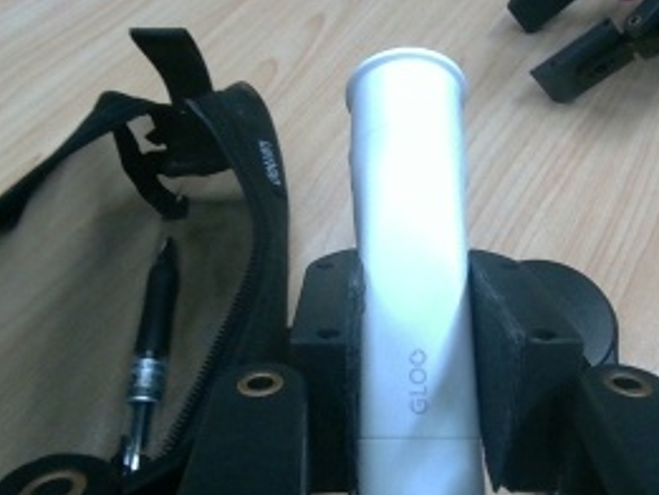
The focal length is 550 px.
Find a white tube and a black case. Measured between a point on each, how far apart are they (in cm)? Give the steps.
White tube: at (417, 435), depth: about 8.7 cm
Black case: at (1, 359), depth: about 21.1 cm
Difference across the image: about 14.9 cm
Depth difference = 21.1 - 8.7 = 12.4 cm
Straight-line distance = sqrt(difference across the image^2 + depth difference^2) = sqrt(14.9^2 + 12.4^2) = 19.4 cm
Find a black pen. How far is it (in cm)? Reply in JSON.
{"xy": [162, 284], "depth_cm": 21.5}
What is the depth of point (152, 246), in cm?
23.7
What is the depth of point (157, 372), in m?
0.199
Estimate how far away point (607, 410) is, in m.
0.066
